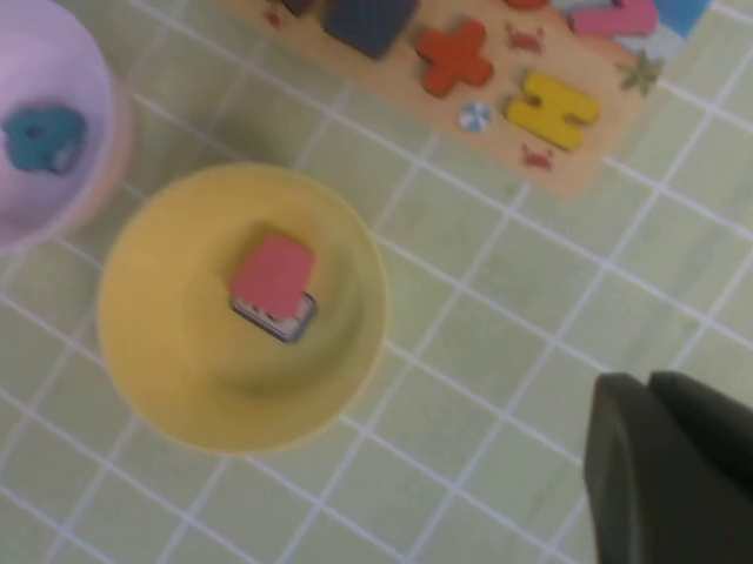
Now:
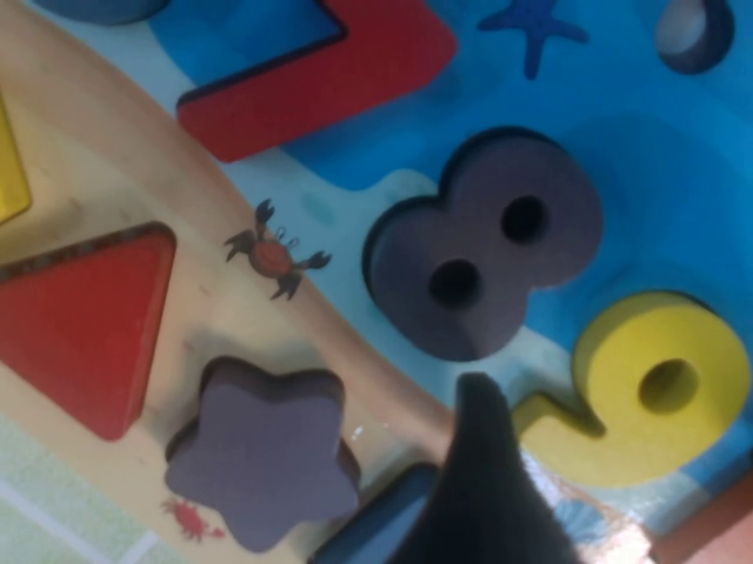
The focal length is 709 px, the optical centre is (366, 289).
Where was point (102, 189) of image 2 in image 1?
out of view
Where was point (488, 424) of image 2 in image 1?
on the gripper
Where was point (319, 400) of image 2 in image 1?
out of view
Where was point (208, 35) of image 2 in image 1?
out of view
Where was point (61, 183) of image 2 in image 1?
out of view
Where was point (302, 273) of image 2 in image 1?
out of view
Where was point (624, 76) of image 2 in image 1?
out of view
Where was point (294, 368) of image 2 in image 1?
out of view
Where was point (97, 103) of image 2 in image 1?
out of view
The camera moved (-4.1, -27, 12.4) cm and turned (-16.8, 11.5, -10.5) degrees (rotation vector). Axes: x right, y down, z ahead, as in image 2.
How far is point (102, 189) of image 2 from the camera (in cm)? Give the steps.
In image 1: out of view, so can't triangulate
Depth ≈ 11.7 cm
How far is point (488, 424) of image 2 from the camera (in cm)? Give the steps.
In image 1: it moves with the camera, so can't triangulate
Depth ≈ 9.3 cm
